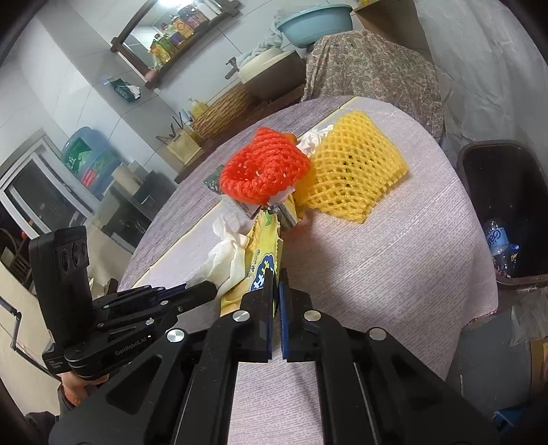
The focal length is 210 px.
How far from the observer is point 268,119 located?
20.68 inches

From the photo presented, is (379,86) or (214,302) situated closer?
(214,302)

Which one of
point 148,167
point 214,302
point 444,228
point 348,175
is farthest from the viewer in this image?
point 148,167

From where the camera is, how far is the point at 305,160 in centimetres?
17.3

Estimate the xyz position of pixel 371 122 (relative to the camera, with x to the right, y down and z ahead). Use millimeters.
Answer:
(91, -93, 168)

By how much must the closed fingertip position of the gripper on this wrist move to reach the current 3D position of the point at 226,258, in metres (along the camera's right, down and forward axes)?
(-0.043, -0.004, 0.049)

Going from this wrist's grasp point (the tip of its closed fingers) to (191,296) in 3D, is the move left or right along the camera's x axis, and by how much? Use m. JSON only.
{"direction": "left", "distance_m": 0.070}

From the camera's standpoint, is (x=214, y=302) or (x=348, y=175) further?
(x=214, y=302)

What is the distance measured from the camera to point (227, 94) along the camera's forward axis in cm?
76.1

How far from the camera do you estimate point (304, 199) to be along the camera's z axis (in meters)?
0.185

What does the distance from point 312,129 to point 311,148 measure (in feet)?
0.421

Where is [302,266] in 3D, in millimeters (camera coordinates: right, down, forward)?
(23, 38, 171)

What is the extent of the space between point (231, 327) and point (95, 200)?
1.446m

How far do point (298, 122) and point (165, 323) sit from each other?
38.9 cm

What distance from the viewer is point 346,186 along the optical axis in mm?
169

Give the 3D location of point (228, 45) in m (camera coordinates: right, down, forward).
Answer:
(-0.258, -0.981, 0.853)

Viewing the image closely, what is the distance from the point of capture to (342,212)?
0.552 feet

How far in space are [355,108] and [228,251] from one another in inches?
11.35

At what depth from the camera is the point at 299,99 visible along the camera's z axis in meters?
0.715

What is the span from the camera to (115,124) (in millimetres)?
802

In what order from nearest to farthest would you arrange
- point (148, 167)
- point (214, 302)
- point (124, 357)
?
point (124, 357) < point (214, 302) < point (148, 167)

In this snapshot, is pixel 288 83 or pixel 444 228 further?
pixel 288 83

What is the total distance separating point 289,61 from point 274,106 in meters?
0.193

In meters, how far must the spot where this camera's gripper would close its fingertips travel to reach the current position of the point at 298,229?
0.080

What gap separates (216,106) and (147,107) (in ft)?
1.911

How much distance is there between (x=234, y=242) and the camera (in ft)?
0.613

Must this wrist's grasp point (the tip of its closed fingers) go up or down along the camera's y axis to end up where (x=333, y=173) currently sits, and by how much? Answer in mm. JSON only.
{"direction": "up", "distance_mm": 78}
